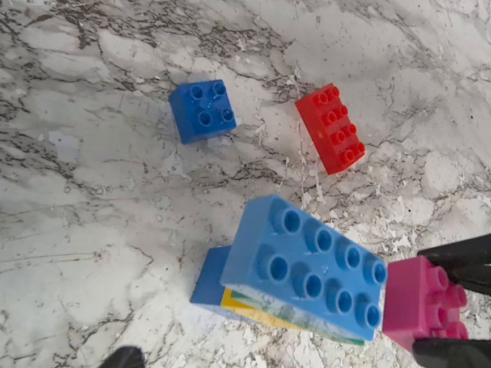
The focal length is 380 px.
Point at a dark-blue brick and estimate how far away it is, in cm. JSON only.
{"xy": [203, 110], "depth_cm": 23.7}
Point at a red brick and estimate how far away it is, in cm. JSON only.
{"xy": [329, 128], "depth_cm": 30.8}
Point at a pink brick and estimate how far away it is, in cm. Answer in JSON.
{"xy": [424, 303], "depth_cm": 13.9}
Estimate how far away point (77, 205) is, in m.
0.20
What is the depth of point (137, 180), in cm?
22.5
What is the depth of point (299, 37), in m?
0.34
